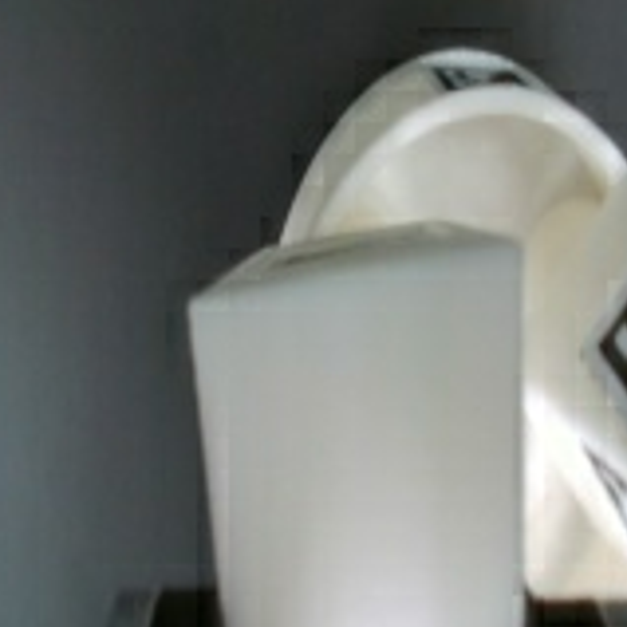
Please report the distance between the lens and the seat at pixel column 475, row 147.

About 0.150 metres.

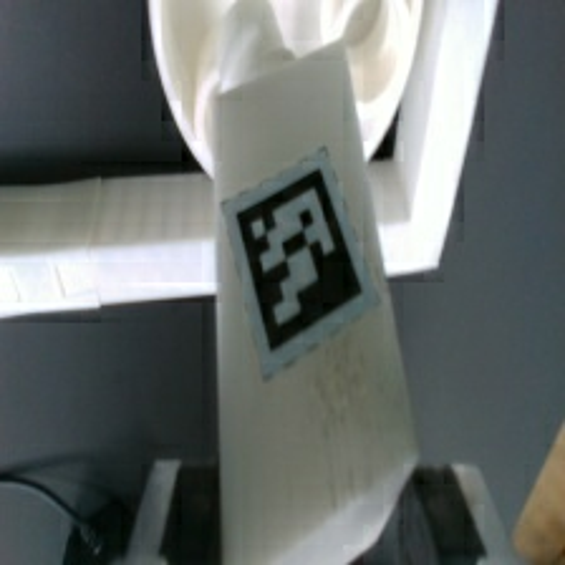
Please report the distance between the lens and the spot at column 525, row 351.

About 0.285 metres.

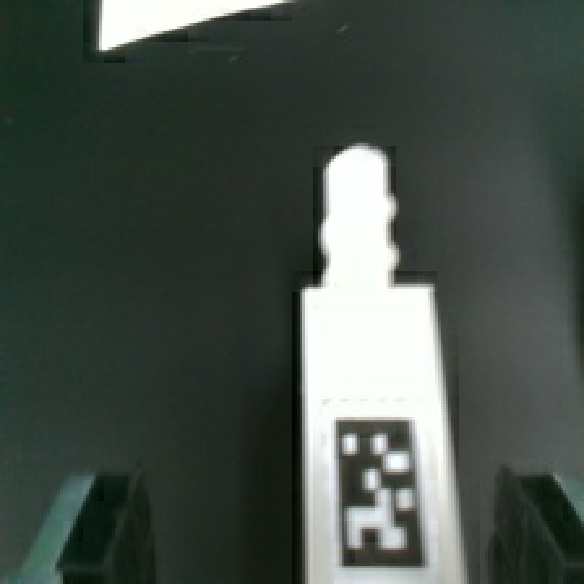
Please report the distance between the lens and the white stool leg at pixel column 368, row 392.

About 0.105 metres.

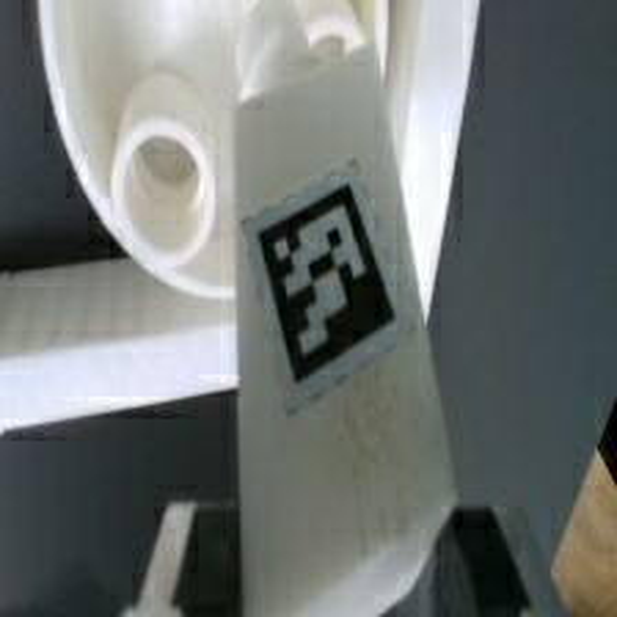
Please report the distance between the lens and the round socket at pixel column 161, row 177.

About 0.152 metres.

